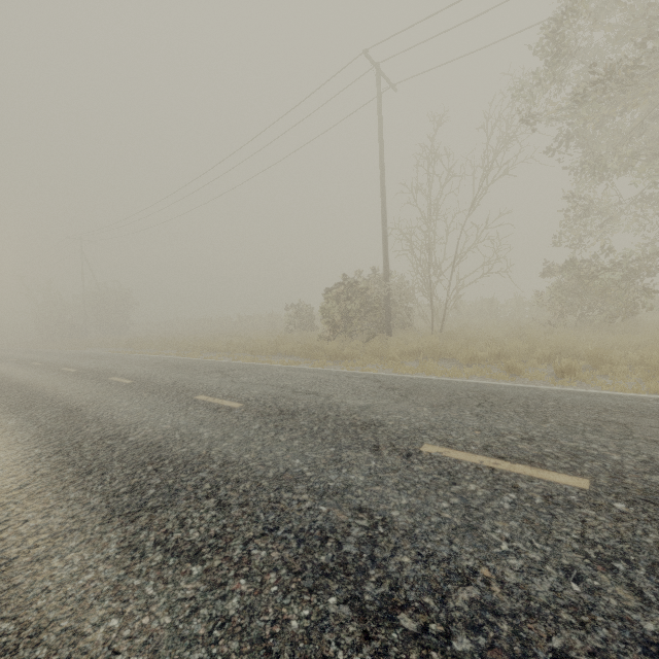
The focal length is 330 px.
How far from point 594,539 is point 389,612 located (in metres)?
1.51

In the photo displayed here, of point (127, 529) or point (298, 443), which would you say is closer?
point (127, 529)

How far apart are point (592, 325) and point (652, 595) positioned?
47.4ft

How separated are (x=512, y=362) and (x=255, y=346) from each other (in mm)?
11590

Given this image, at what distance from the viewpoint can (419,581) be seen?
2.04 meters

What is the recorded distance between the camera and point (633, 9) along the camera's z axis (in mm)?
8125

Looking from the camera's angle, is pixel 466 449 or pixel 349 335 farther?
pixel 349 335

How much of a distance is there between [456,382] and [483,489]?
4.13 metres

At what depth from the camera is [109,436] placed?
509 cm

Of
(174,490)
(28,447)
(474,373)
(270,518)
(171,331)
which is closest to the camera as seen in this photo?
(270,518)

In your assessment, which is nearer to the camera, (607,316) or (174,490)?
(174,490)

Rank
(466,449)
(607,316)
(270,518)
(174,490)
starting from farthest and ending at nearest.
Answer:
(607,316) > (466,449) > (174,490) > (270,518)

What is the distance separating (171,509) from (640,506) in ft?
12.7

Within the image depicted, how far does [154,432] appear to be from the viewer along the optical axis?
501 cm

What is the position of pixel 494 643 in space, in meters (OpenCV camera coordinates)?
(0.83, 1.57, 1.65)

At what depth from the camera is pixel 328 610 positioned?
1.92 metres

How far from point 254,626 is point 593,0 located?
54.7 ft

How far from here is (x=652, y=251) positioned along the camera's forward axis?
36.3 feet

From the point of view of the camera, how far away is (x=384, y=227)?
14.6 m

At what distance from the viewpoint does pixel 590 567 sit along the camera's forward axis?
6.61 feet

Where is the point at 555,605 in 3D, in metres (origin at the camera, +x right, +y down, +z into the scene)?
(1.24, 1.51, 1.80)

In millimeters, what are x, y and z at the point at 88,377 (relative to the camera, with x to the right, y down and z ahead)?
(-7712, 1529, 10523)

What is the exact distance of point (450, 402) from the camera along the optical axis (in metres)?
5.37
